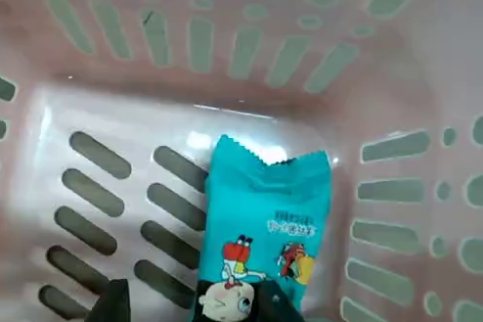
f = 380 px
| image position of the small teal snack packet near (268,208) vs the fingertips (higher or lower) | Higher. |
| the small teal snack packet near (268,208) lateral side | Right. |
